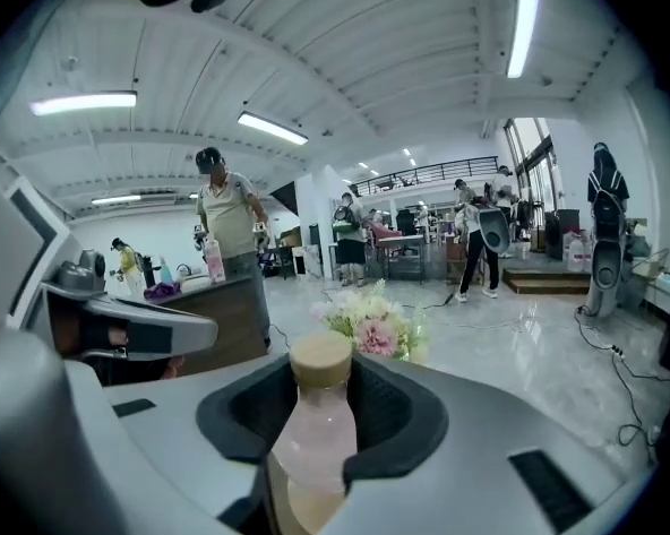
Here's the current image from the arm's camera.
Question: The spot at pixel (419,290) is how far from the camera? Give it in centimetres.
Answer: 235.1

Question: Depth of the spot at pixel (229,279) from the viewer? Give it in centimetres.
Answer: 68.0

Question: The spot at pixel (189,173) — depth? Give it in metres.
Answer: 2.811

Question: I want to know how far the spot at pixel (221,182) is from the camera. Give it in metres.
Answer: 1.050

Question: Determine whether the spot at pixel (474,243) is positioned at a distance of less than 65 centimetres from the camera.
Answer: no

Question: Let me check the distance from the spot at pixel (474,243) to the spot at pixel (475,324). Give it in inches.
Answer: 33.2

